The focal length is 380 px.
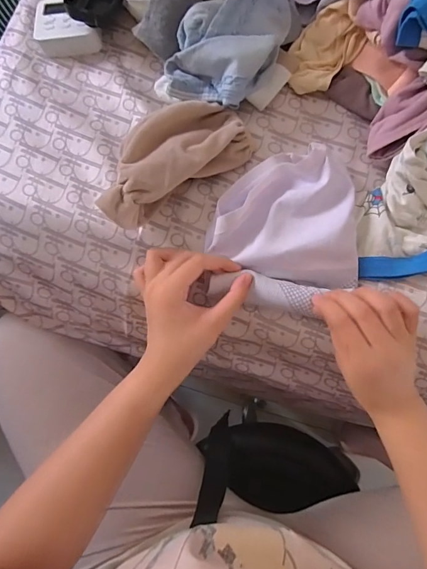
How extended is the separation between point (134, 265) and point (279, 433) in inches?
14.68

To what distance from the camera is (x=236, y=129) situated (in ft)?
1.293

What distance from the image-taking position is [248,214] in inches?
15.23

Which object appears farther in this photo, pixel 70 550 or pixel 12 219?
pixel 12 219

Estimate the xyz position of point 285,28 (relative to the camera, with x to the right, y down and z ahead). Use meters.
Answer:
(0.081, -0.289, 0.402)

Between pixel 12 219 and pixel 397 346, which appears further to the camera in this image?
pixel 12 219

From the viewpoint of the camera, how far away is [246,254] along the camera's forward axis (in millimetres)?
386

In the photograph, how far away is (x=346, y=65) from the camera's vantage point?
0.415 meters

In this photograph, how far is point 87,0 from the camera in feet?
1.449

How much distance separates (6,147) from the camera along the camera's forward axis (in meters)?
0.439

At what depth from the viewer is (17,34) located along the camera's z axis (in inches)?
18.29

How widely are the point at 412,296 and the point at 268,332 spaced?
0.504 feet

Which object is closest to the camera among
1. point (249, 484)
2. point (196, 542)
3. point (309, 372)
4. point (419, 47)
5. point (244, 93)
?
point (196, 542)

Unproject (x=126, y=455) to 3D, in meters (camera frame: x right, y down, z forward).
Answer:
(-0.080, 0.157, 0.377)

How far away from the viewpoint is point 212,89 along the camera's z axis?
16.19 inches

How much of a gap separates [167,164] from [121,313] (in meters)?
0.184

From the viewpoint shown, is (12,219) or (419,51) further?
(12,219)

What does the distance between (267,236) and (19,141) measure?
0.998 feet

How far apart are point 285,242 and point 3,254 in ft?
1.040

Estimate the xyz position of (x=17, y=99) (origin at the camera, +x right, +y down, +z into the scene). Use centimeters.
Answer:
(-23.0, -21.9, 44.8)

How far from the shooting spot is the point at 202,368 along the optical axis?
1.788ft

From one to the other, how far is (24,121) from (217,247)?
272 millimetres

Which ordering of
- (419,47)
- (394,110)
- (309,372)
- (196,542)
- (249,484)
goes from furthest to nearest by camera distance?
(249,484), (309,372), (394,110), (419,47), (196,542)
